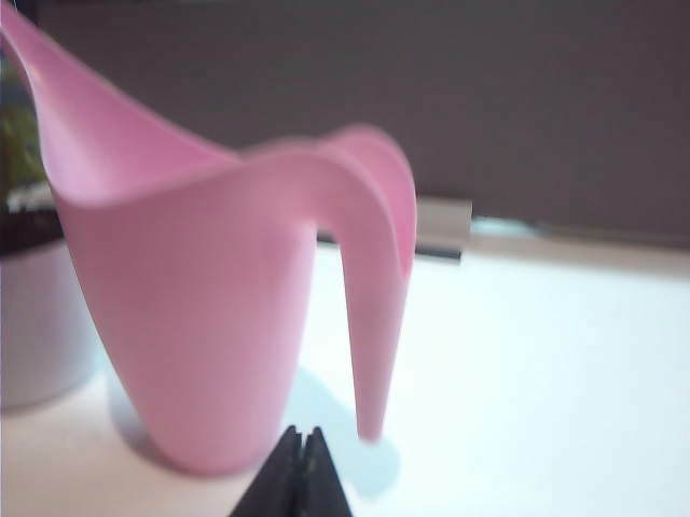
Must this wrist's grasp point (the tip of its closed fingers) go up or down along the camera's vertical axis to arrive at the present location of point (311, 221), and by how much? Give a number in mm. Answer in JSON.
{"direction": "up", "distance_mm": 53}

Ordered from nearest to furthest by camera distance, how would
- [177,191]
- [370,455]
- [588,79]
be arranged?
[177,191] < [370,455] < [588,79]

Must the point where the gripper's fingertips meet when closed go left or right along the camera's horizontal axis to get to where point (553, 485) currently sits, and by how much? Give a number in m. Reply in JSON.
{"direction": "right", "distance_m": 0.131}

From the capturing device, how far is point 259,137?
797mm

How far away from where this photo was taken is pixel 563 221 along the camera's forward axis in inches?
27.58

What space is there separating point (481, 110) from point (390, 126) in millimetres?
130

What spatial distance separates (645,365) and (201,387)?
0.366 meters

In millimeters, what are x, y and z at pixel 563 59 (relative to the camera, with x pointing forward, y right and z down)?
(626, 269, -251)

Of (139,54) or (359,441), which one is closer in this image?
(359,441)

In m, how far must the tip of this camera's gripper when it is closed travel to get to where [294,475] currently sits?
0.005

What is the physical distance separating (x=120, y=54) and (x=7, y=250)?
618 millimetres

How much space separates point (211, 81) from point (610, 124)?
587 mm

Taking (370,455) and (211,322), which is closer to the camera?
(211,322)

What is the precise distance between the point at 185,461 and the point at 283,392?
0.073 metres

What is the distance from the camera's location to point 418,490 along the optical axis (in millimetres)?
293

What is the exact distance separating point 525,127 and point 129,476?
0.607 m

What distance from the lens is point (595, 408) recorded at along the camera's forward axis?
0.363 meters

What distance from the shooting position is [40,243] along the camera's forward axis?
328mm

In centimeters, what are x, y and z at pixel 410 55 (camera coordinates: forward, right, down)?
(68.0, 8.2, -27.9)

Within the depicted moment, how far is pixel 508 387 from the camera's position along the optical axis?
387mm

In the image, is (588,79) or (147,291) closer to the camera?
(147,291)

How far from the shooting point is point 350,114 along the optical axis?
0.736m

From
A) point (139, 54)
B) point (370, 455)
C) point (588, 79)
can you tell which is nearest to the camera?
point (370, 455)

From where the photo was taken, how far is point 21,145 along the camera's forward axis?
32.5 centimetres

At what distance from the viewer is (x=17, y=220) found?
0.337 metres

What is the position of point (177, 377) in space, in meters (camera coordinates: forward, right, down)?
(0.249, -0.088, 0.061)

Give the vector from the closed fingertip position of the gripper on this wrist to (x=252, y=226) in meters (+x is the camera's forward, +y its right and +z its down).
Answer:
(0.110, -0.032, -0.050)
